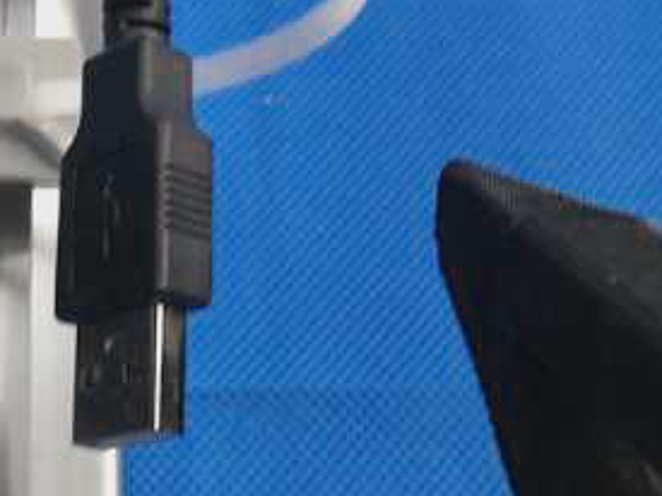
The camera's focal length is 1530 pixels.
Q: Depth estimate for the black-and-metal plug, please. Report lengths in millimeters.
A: 146 mm
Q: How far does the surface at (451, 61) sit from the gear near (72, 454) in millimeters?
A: I don't see any gear in this image.
